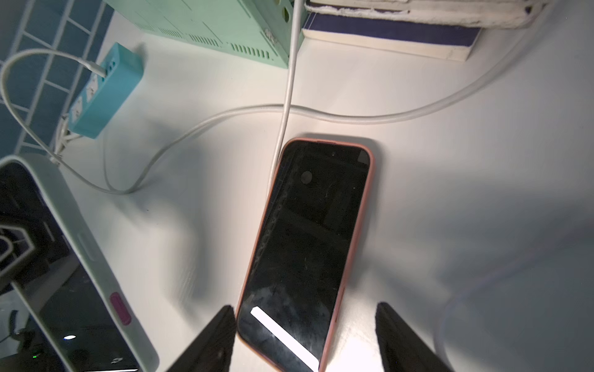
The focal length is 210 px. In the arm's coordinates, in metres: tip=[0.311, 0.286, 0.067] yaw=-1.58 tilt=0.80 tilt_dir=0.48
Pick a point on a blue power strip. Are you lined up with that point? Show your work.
Blue power strip: pixel (106, 92)
Going straight down, the gripper lands at: (329, 290)
Gap right in the picture ≈ -0.338 m
Gap up in the picture ≈ 0.230 m
Picture right, in the arm's axes = (cos(yaw), sin(yaw)) = (cos(-1.58), sin(-1.58)) = (-0.009, -1.000)
Picture up, in the arm's axes = (-sin(yaw), cos(yaw)) = (1.000, -0.009)
Move = gap right × picture right + gap up × picture up = -0.338 × (-0.009, -1.000) + 0.230 × (1.000, -0.009) = (0.233, 0.336) m
Goal = tip + move = (0.311, 0.286) + (0.233, 0.336) = (0.544, 0.622) m
Distance to move = √(0.233² + 0.336²) = 0.409 m
Lined up (within 0.02 m)? 0.409 ≥ 0.02, so no
